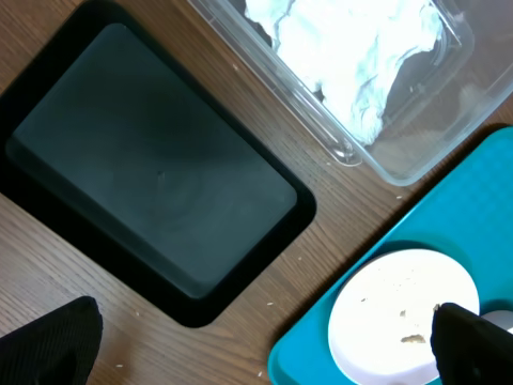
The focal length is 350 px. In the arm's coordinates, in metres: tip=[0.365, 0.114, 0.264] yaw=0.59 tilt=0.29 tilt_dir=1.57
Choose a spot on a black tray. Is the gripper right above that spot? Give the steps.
Black tray: pixel (107, 143)
Where the gripper would land: (225, 169)
Error right in the image ≈ -0.113 m
Error up in the image ≈ 0.027 m
Image right, in the arm's axes = (cos(yaw), sin(yaw)) = (cos(0.59), sin(0.59)) = (0.831, 0.556)
Image up, in the arm's axes = (-sin(yaw), cos(yaw)) = (-0.556, 0.831)
Move = error right * image right + error up * image up = -0.113 * (0.831, 0.556) + 0.027 * (-0.556, 0.831) = (-0.109, -0.040) m
Target = tip + move = (0.365, 0.114) + (-0.109, -0.040) = (0.256, 0.074) m
Distance to move = sqrt((-0.109)^2 + (-0.040)^2) = 0.116 m
Lined up (within 0.02 m)? 0.116 >= 0.02, so no
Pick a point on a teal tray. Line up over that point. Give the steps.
Teal tray: pixel (506, 217)
Where the gripper would land: (225, 169)
Error right in the image ≈ 0.334 m
Error up in the image ≈ -0.062 m
Image right, in the arm's axes = (cos(yaw), sin(yaw)) = (cos(0.59), sin(0.59)) = (0.831, 0.556)
Image up, in the arm's axes = (-sin(yaw), cos(yaw)) = (-0.556, 0.831)
Move = error right * image right + error up * image up = 0.334 * (0.831, 0.556) + (-0.062) * (-0.556, 0.831) = (0.312, 0.134) m
Target = tip + move = (0.365, 0.114) + (0.312, 0.134) = (0.677, 0.248) m
Distance to move = sqrt(0.312^2 + 0.134^2) = 0.340 m
Lined up already (within 0.02 m)? 0.340 >= 0.02, so no
